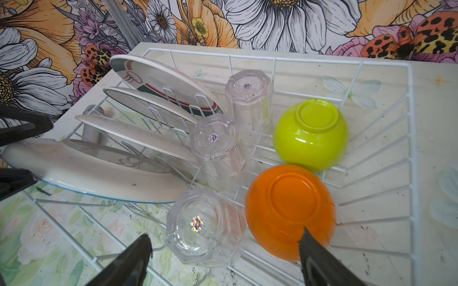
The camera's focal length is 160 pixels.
Input: To grab the rack near (x=366, y=186), should the gripper move toward the right or left side of the image?
Output: Right
Input: Say the lime-green bowl near (x=310, y=133) is blown rightward. Does it drift toward the middle or the edge of the image?
Output: The edge
Input: To tow the rack near (x=366, y=186) closer to the centre of the photo, which side of it should the rope be tied to, left or right?
Output: Left
